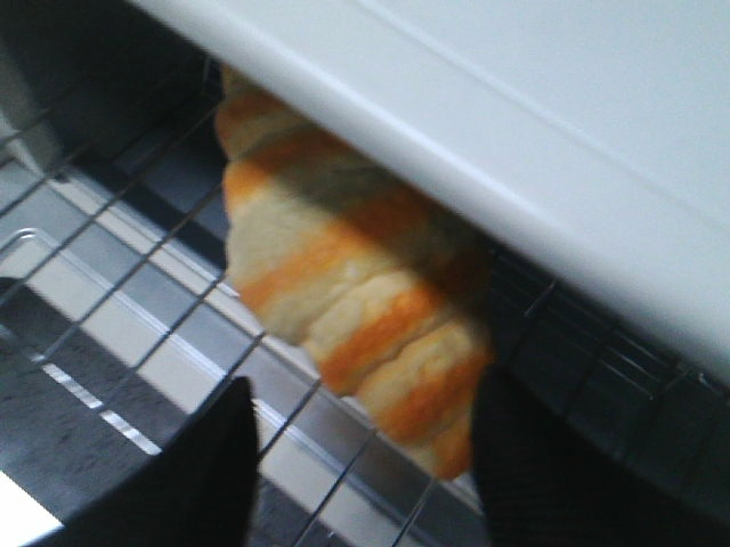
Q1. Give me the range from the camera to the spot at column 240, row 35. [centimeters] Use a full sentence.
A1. The image puts the spot at column 240, row 35 at a depth of 8 centimeters.

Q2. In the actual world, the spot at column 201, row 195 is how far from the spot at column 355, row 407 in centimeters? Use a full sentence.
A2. The direct distance between the spot at column 201, row 195 and the spot at column 355, row 407 works out to 11 centimeters.

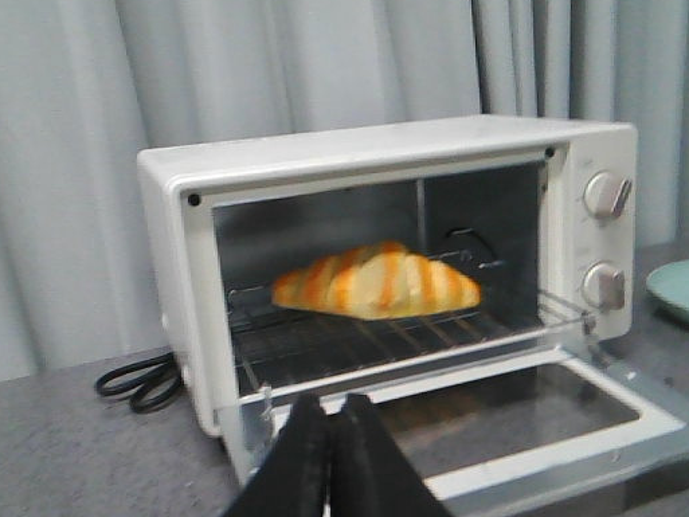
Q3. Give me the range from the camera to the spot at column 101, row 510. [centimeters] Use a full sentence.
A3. The image puts the spot at column 101, row 510 at a depth of 42 centimeters.

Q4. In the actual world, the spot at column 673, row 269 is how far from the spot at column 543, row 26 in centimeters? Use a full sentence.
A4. The direct distance between the spot at column 673, row 269 and the spot at column 543, row 26 works out to 32 centimeters.

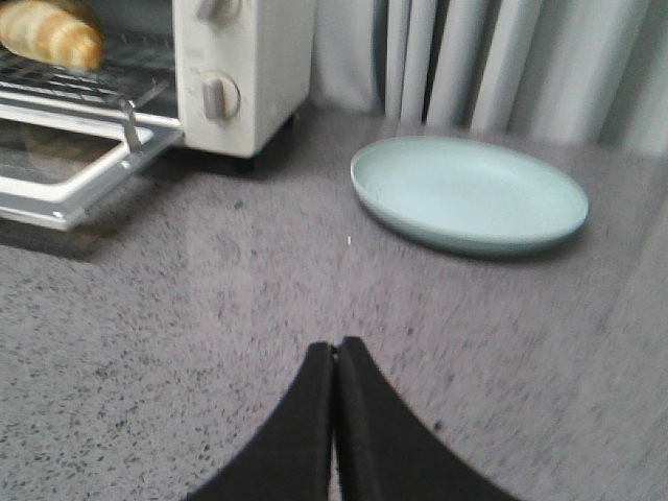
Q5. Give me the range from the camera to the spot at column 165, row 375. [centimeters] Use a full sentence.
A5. The image puts the spot at column 165, row 375 at a depth of 26 centimeters.

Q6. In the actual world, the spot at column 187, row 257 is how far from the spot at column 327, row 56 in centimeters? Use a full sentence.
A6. The direct distance between the spot at column 187, row 257 and the spot at column 327, row 56 works out to 44 centimeters.

